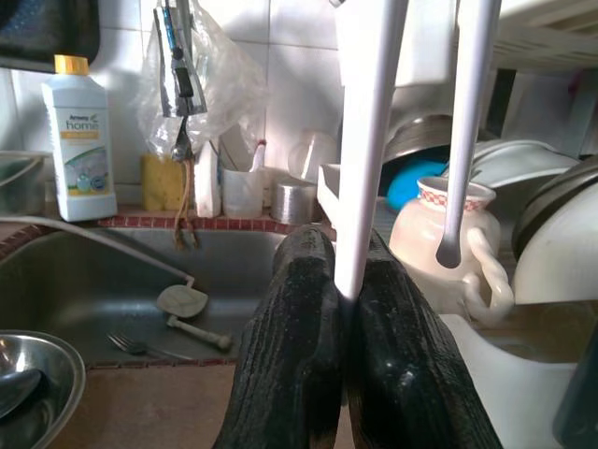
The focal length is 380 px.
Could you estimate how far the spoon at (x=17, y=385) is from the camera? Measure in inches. ~9.8in
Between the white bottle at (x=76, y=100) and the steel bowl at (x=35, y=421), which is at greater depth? The white bottle
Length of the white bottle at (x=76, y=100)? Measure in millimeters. ~229mm
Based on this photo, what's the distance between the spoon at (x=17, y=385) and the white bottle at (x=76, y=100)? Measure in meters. ~0.400m
